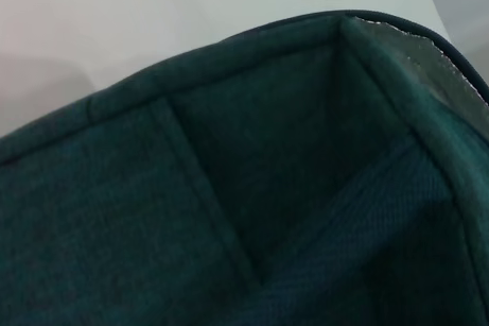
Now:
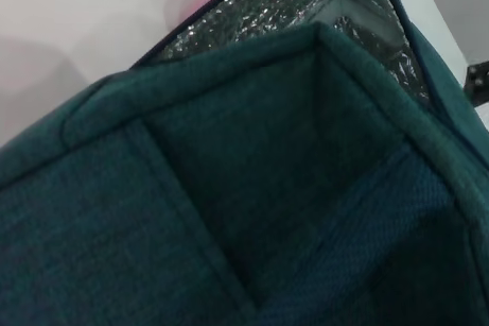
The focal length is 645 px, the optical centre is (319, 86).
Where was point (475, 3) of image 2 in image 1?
out of view
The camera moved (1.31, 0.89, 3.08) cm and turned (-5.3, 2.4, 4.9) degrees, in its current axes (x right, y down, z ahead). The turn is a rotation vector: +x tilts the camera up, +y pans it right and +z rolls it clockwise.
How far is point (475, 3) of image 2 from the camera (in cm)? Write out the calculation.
Same point in image 1: out of view, so can't triangulate
Depth by eye: about 161.2 cm
